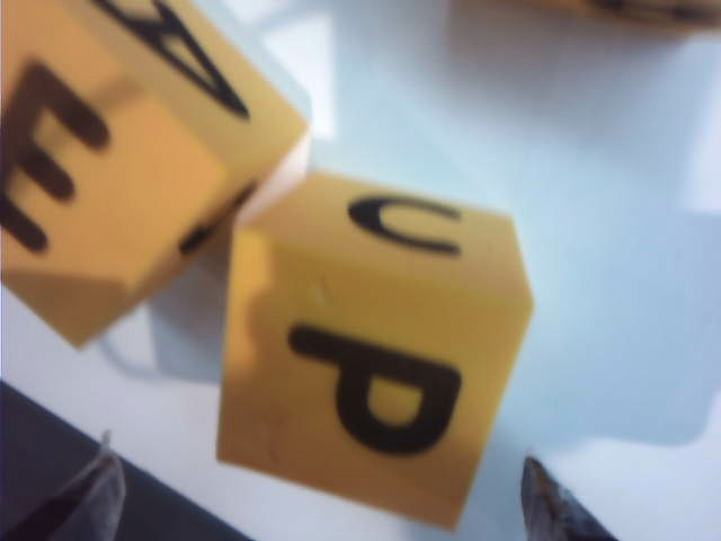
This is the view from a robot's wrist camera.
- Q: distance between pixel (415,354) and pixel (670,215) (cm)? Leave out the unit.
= 8
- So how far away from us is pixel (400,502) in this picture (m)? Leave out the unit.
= 0.10
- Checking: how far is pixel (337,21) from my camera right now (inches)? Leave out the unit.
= 5
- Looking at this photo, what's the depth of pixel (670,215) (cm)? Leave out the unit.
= 12
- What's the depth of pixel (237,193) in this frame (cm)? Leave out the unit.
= 10
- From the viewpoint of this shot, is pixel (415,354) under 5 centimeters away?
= No
